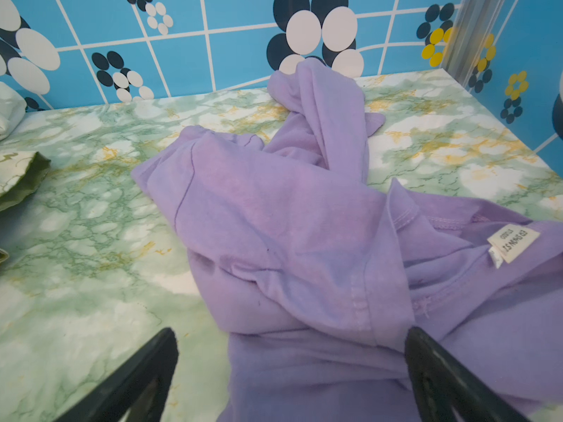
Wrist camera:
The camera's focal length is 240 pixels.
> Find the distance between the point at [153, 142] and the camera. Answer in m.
0.312 m
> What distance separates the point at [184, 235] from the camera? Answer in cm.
15.9 cm
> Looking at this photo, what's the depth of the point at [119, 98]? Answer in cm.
43.6 cm
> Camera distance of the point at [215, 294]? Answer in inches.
5.8 in
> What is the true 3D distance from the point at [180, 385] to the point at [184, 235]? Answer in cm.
8.4 cm
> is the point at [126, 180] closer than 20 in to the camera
Yes
